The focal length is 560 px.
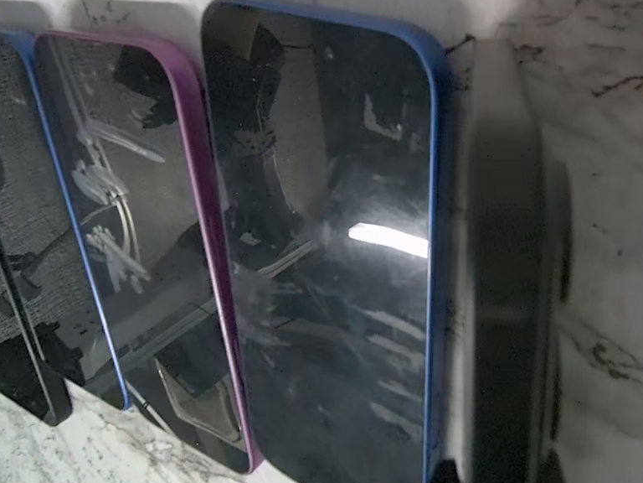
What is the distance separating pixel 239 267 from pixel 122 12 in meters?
0.080

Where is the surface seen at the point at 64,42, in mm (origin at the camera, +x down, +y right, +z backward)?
(-57, -73, -189)

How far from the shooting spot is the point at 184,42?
171mm

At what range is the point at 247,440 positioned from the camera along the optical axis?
0.217 meters

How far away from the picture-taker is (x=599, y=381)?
4.71 inches

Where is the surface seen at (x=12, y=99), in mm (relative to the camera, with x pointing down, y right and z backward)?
(-47, -101, -224)

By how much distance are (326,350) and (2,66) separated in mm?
145

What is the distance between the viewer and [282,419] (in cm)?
19.6

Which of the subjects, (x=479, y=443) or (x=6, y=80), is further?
(x=6, y=80)

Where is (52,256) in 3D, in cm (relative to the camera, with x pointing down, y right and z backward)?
(0.3, -9.9, -25.8)

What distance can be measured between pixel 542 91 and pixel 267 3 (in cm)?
6.6

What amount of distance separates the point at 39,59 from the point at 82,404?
0.580 feet

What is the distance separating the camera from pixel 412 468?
0.534 feet

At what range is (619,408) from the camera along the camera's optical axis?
11.8 cm

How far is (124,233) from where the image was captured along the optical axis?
213 mm

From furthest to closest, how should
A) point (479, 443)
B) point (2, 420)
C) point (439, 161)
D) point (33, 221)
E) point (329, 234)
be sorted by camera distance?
1. point (2, 420)
2. point (33, 221)
3. point (329, 234)
4. point (439, 161)
5. point (479, 443)

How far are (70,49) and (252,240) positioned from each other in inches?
3.09

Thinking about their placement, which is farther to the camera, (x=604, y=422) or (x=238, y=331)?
(x=238, y=331)

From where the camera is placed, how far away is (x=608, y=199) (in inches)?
4.00

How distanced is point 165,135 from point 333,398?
0.085 m

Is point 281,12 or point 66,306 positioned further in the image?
point 66,306

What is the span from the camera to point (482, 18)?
0.106m

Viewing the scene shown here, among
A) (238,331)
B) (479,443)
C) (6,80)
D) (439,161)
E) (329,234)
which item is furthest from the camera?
(6,80)
